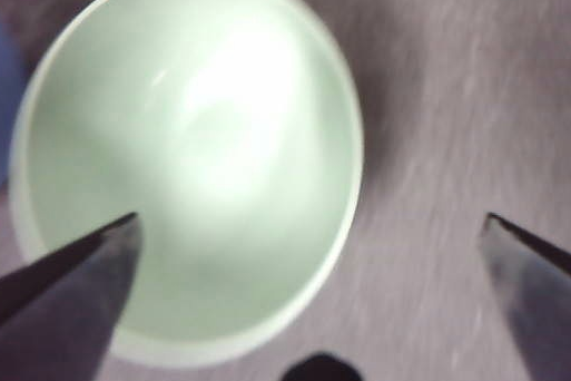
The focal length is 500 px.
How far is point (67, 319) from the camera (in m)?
0.08
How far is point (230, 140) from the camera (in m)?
0.23
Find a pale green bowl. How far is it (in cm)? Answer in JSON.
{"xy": [192, 105], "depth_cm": 22.3}
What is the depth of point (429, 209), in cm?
21.3
